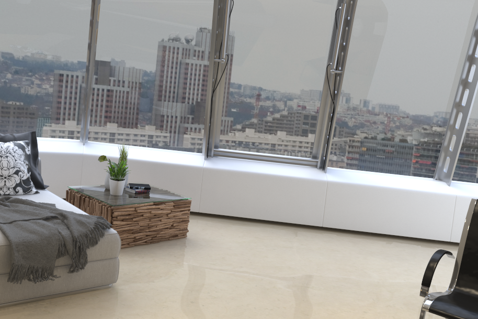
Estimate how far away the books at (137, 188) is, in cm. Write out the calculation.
Opposite edges: (124, 188), (150, 189)
Real size ~ 27.3 cm
Apparent size = sqrt((150 - 124)**2 + (189 - 188)**2) = 26 px
Focal length ~ 460 px
Distance from the camera = focal length * real size / apparent size = 460 * 27.3 / 26 = 483.0 cm
